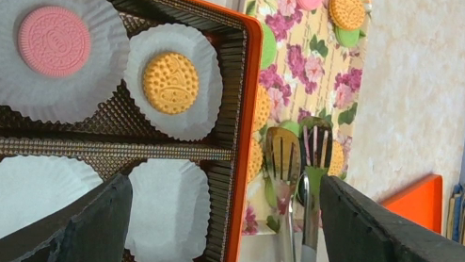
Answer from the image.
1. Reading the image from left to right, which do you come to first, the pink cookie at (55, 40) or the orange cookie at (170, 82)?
The pink cookie.
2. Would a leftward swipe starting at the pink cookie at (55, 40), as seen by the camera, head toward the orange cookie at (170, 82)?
No.
